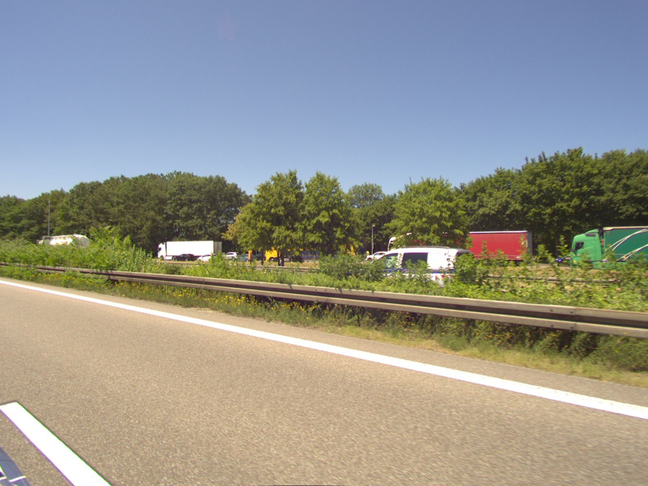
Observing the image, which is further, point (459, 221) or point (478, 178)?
point (478, 178)

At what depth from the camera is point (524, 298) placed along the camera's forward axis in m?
6.30

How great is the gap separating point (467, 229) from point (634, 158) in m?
26.6

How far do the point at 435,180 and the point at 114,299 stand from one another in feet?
107

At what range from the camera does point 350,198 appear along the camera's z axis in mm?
45812

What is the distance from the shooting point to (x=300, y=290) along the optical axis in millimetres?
8188

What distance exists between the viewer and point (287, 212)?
4204 cm

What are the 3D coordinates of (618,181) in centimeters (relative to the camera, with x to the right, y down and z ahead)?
(3437, -701, 4895)

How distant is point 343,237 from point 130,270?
3092 cm

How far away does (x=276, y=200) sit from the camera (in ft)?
136

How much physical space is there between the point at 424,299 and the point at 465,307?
2.08ft

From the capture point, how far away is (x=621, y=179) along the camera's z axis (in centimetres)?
4853

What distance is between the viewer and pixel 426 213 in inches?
1400

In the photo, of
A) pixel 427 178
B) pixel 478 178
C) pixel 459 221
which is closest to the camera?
pixel 459 221

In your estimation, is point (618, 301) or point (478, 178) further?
point (478, 178)

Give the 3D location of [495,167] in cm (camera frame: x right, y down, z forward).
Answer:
(2474, -1052, 5951)

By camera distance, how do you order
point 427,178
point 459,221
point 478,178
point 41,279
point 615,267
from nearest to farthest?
point 615,267
point 41,279
point 459,221
point 427,178
point 478,178

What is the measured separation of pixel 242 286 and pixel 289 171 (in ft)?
118

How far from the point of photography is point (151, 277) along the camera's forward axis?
12.0m

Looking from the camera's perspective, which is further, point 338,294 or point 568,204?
point 568,204

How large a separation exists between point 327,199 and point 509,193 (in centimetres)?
2733

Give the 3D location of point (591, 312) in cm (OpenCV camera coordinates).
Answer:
(328, 83, 513)

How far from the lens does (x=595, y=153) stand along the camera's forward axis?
53.1 meters
